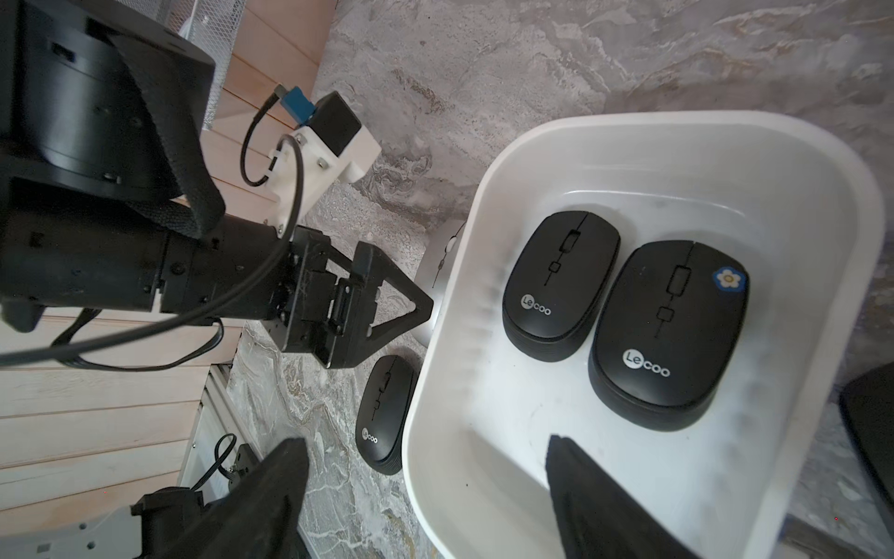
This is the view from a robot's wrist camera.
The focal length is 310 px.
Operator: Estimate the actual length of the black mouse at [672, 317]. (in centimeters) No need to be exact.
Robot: 10 centimeters
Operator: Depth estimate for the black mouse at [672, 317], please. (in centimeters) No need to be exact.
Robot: 16 centimeters
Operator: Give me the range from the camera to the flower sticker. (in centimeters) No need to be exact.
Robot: 15 centimeters
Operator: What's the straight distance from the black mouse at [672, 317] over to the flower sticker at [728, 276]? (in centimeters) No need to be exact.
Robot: 3 centimeters
